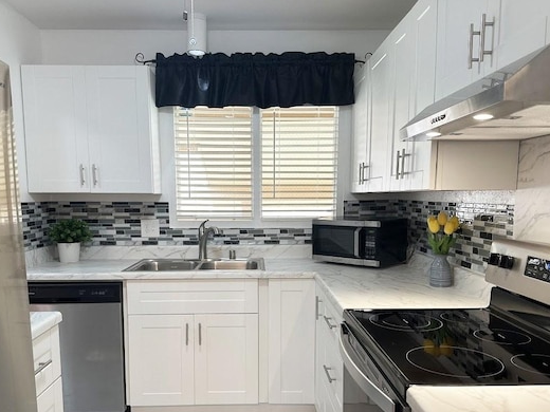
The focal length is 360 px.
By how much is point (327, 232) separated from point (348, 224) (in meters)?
0.17

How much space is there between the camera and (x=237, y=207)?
2.66 meters

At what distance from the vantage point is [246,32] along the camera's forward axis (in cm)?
255

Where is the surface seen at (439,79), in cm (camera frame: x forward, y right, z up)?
(135, 61, 47)

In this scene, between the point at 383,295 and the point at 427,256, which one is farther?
the point at 427,256

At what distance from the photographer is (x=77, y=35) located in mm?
2496

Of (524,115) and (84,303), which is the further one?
(84,303)

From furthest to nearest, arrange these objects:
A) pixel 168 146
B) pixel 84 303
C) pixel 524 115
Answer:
pixel 168 146
pixel 84 303
pixel 524 115

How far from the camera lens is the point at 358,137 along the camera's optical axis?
2443 mm

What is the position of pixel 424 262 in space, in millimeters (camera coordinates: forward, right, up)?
(2208, 902, -342)

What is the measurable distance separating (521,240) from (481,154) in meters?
0.37

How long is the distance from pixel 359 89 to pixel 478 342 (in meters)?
1.74

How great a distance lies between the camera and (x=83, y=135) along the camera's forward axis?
2.30 meters

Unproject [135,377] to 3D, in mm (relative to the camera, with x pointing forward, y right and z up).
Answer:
(2132, -836, -1032)

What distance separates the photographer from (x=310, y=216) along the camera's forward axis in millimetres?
2680

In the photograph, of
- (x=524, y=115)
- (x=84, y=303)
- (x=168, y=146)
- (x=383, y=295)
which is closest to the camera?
(x=524, y=115)

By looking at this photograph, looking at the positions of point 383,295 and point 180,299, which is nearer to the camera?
point 383,295

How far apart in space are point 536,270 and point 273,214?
1.67m

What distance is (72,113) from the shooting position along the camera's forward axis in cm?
228

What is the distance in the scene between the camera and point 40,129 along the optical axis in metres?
2.28

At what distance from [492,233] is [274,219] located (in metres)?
1.41

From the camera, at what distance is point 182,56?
2.40m

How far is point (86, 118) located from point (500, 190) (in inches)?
92.7
